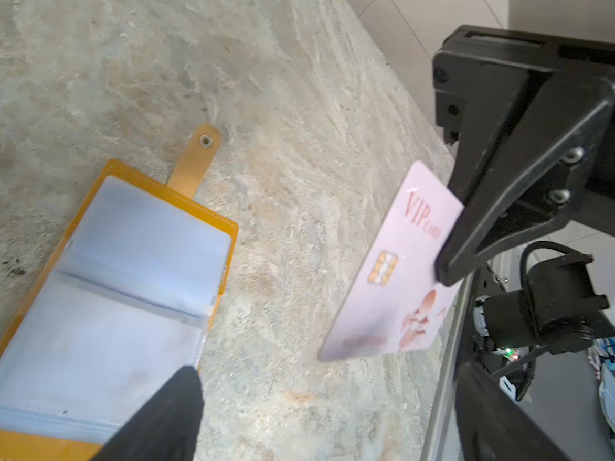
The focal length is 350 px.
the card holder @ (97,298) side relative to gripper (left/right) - left
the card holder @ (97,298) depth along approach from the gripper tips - 9 cm
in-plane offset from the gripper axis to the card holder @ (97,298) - left by 13 cm; down by 6 cm
